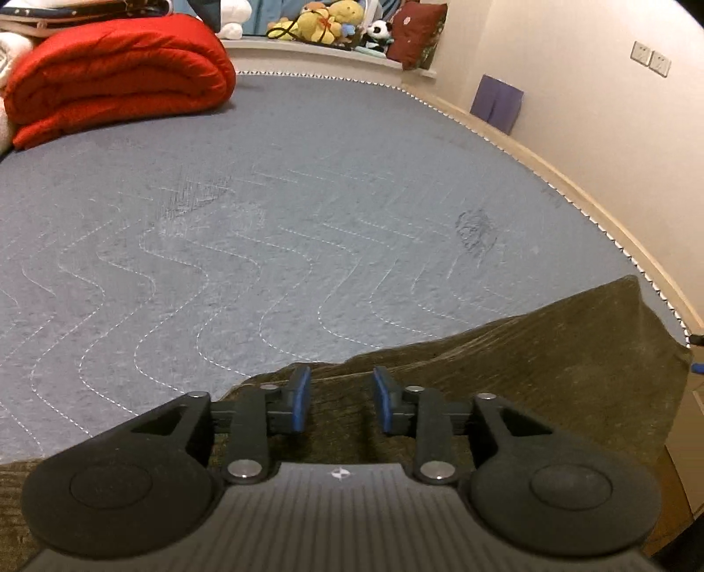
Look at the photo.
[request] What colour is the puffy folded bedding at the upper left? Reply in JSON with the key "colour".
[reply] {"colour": "red"}
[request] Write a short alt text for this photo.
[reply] A robot gripper faces a wide grey quilted surface with folded bedding and soft toys at the far end.
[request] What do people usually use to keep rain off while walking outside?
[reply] An umbrella
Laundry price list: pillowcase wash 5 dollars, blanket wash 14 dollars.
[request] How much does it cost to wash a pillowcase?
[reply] 5 dollars
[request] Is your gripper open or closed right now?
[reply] Your gripper is open, with a gap between its two fingers.
[request] What's the depth to the bed at (x=307, y=211)? Measure in inches. Number only.
[reply] 17.1
[request] Next, the distance between the spot at (x=382, y=220) and the bed at (x=307, y=211). Measure in inches. Number only.
[reply] 4.2
